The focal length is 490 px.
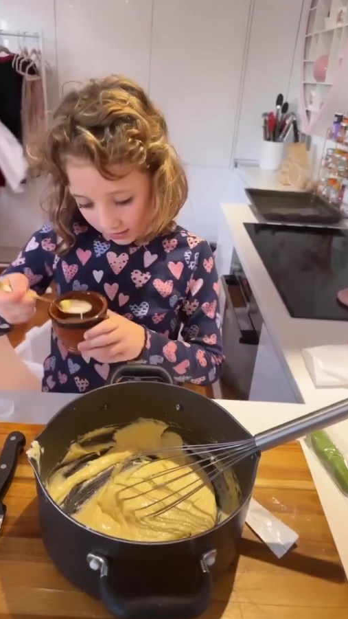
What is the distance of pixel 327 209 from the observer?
172 centimetres

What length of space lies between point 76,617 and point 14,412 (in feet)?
1.09

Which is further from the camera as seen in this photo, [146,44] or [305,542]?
[146,44]

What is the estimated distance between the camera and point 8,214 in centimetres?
284

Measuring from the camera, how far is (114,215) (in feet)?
2.38

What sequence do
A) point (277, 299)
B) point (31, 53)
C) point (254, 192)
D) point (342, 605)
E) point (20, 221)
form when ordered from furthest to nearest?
point (20, 221), point (31, 53), point (254, 192), point (277, 299), point (342, 605)

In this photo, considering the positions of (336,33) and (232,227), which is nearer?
(232,227)

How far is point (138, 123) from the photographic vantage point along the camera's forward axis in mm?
705

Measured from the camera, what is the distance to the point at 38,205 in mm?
2830

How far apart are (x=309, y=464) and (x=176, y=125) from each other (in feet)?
7.85

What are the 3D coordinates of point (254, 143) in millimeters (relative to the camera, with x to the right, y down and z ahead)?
(444, -915, 2726)

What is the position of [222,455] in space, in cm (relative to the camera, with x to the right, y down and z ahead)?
(5, 16, 53)

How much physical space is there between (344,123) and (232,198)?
0.98 meters

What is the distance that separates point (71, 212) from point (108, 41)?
203 cm

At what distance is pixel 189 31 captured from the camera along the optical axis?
8.12ft

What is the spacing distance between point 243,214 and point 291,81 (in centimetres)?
133

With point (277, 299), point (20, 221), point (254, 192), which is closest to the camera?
point (277, 299)

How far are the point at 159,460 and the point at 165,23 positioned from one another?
2455 millimetres

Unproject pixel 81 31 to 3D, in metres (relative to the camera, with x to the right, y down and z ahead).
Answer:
(-0.46, -1.39, 2.46)

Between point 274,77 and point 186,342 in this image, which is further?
point 274,77

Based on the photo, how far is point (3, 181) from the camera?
106 inches

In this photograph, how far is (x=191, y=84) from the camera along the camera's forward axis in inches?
102

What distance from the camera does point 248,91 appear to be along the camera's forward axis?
2.61m
